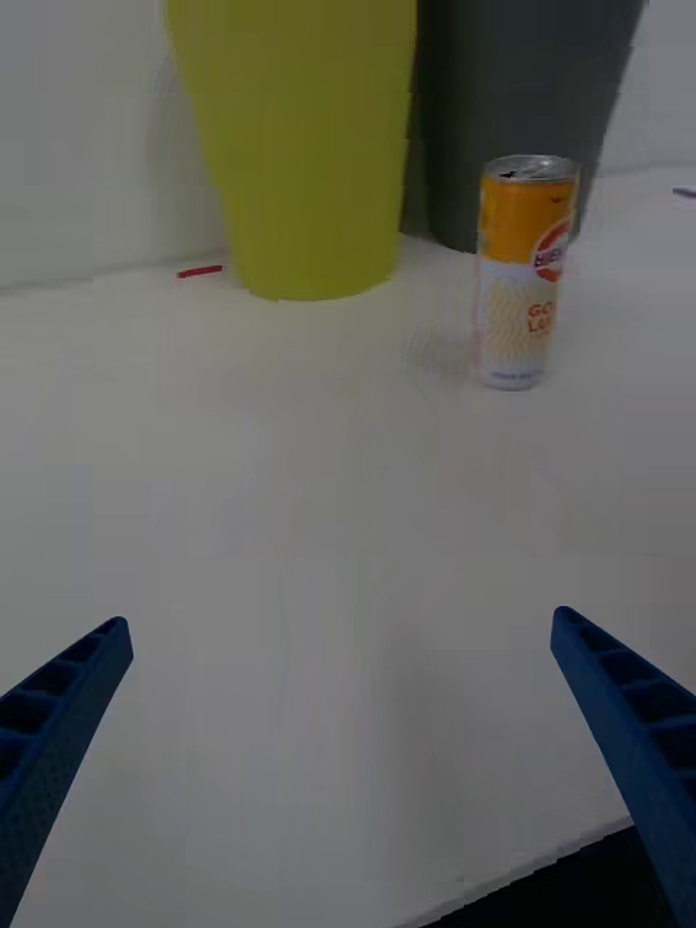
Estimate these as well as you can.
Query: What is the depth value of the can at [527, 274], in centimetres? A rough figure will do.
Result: The distance between the lens and the can at [527, 274] is 33 centimetres.
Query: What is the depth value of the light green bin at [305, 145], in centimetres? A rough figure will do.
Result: The distance between the lens and the light green bin at [305, 145] is 42 centimetres.
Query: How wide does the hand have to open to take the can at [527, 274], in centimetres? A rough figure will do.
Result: In reality, the can at [527, 274] is 5 centimetres wide.
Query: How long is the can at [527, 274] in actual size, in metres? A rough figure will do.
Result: The longest measurement of the can at [527, 274] is around 0.14 metres.
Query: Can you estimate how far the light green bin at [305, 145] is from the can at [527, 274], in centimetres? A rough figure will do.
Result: Straight-line distance, the can at [527, 274] to the light green bin at [305, 145]: 21 centimetres.
